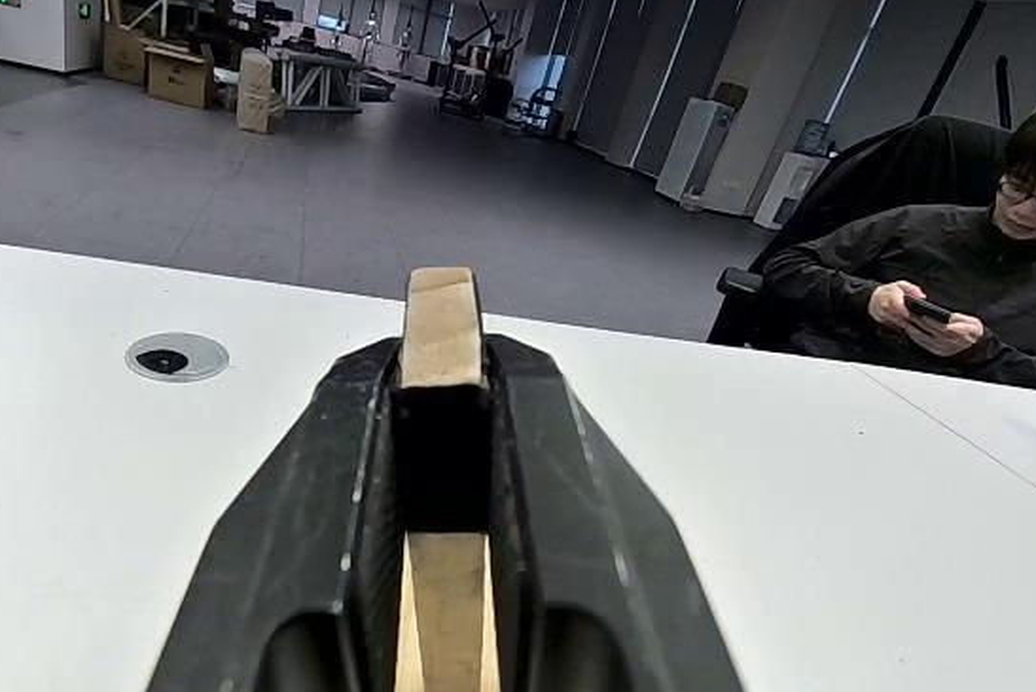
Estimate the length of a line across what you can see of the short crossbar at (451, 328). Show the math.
Real span ≈ 1.2 cm
Opposite edges: (404, 328), (482, 328)
Span in pixels = 482 - 404 = 78 px
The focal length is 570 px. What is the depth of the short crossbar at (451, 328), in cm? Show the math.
Depth = focal length · real span / span in pixels = 570 · 1.2 / 78 = 8.8 cm
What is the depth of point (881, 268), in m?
1.22
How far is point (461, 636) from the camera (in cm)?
9.7
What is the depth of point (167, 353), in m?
0.36
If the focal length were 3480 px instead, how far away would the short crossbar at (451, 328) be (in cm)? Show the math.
Depth = focal length · real span / span in pixels = 3480 · 1.2 / 78 = 53.5 cm
